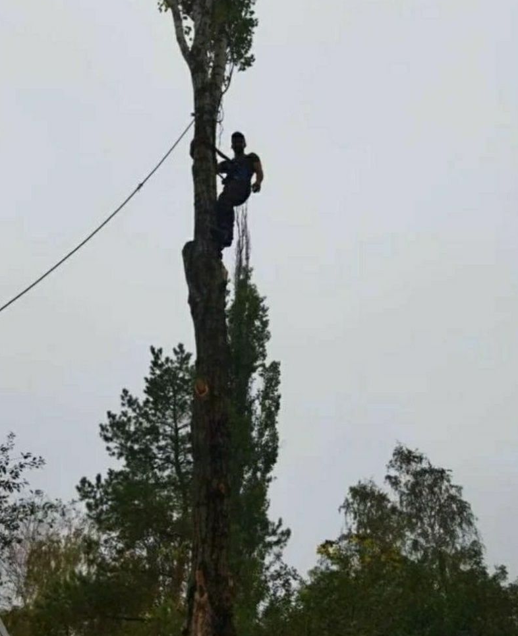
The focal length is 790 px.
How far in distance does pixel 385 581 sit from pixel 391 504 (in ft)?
49.9

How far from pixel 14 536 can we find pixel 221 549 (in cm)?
606

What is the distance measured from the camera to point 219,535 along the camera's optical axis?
15.8 ft

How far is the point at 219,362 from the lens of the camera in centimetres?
535

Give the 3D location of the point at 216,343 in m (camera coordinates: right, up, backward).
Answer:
(-0.29, -0.18, -5.41)

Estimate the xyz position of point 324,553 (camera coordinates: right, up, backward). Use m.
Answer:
(1.32, -4.76, -16.26)

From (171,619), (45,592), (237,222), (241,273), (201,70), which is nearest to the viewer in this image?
(201,70)

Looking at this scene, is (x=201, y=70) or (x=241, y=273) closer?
(x=201, y=70)

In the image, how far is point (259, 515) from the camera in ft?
56.3

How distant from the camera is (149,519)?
1544cm

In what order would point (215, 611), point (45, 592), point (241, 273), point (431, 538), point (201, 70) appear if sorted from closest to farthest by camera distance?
point (215, 611) < point (201, 70) < point (45, 592) < point (241, 273) < point (431, 538)

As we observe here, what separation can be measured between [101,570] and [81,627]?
1.06 metres

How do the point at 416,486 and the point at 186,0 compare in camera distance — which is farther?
the point at 416,486

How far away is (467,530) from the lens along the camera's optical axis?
26923mm

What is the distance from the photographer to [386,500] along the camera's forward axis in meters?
28.1

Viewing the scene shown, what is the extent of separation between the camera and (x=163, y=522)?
15.5m

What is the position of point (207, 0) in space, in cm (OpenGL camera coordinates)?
(-46, 284, -694)

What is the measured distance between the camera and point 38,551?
22.8 metres

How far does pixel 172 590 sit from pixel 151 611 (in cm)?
90

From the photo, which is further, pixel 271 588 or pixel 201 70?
pixel 271 588

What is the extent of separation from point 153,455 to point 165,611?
15.3 ft

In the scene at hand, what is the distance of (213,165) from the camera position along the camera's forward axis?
614 cm

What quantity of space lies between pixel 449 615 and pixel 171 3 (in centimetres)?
1226
